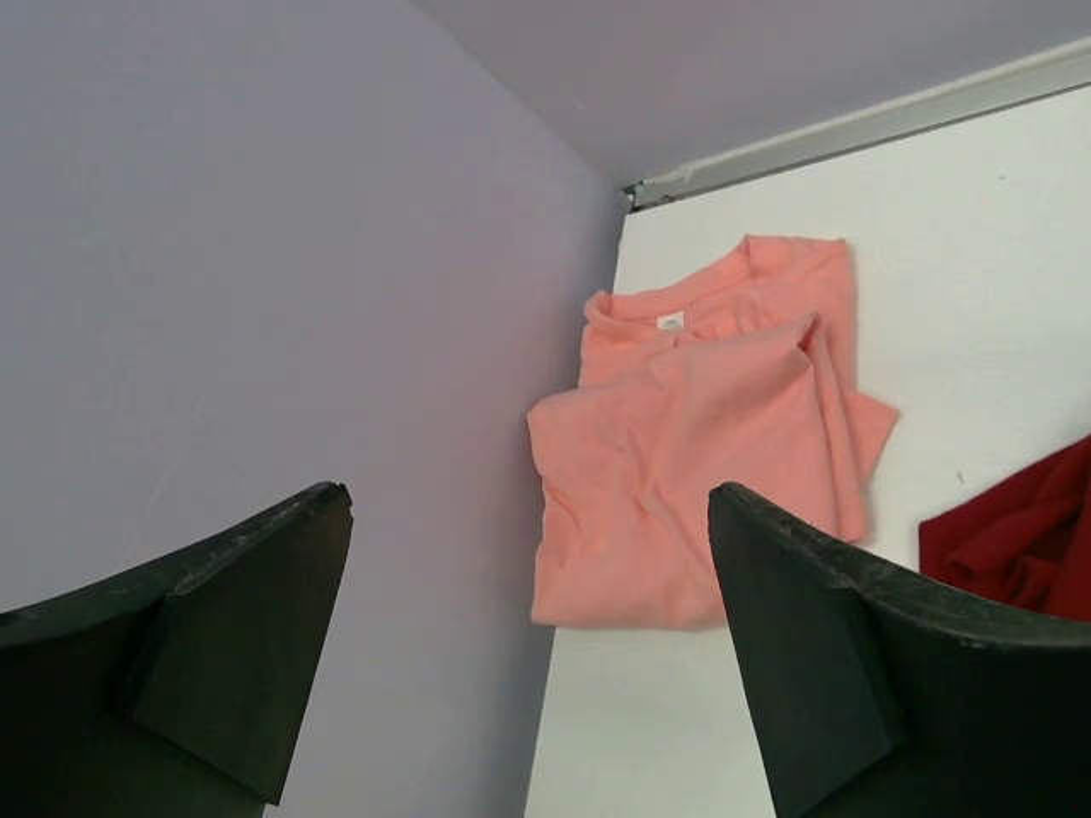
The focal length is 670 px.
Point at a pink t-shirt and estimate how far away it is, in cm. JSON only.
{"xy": [718, 375], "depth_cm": 44.2}
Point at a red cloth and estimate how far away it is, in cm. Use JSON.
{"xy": [1013, 546], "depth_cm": 33.6}
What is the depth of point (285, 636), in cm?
11.5
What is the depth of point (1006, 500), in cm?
35.2
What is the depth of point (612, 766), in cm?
46.1
